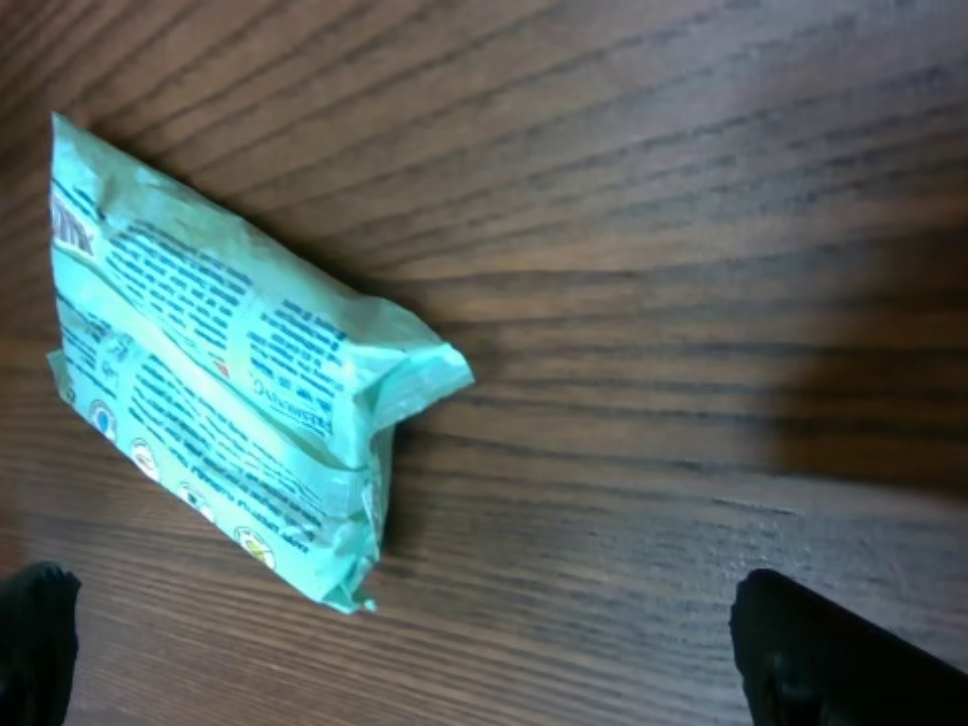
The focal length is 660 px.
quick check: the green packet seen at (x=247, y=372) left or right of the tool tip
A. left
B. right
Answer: A
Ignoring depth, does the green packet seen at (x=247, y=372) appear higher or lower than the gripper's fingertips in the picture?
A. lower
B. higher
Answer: B
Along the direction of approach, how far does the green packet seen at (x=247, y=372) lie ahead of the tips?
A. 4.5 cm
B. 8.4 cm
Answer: A
